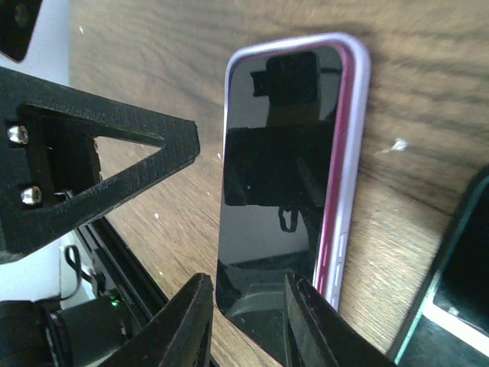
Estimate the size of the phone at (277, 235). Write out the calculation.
Real size ≈ 15.3 cm
Edge pixels: (263, 347), (302, 37)
Size in the image = √((302 − 263)² + (347 − 37)²) = 312 px
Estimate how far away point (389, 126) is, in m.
0.12
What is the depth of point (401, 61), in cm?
11.2
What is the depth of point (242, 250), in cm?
16.4
